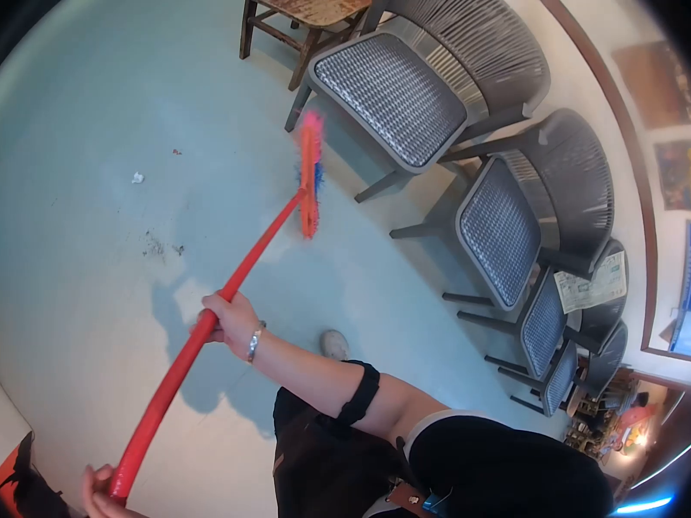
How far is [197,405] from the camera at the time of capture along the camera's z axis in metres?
0.75

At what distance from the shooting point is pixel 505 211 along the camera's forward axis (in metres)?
0.83

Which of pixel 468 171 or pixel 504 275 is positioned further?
pixel 468 171

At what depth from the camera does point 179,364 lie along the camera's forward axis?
0.23 meters

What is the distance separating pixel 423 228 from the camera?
1163 mm

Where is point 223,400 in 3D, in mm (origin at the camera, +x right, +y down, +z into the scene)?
(-466, 543, 836)

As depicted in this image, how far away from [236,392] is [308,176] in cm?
84.7

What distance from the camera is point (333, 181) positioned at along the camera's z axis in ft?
3.34

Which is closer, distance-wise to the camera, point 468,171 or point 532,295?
point 532,295

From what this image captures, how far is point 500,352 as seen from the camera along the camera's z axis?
1314 mm

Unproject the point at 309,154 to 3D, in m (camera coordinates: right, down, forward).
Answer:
(-0.097, -0.296, 0.699)

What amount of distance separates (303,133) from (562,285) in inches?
51.11

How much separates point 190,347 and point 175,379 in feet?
0.15

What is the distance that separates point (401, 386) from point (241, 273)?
28.2cm

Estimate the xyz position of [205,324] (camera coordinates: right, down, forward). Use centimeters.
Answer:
(-17.3, 8.0, 28.8)

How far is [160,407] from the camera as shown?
0.613ft

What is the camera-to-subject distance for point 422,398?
0.28 m

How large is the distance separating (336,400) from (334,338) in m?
0.68

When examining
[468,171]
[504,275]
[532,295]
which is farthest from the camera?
[468,171]

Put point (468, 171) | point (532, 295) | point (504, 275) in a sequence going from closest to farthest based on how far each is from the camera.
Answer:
point (504, 275), point (532, 295), point (468, 171)

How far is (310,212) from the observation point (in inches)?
32.57

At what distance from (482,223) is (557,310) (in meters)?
0.78
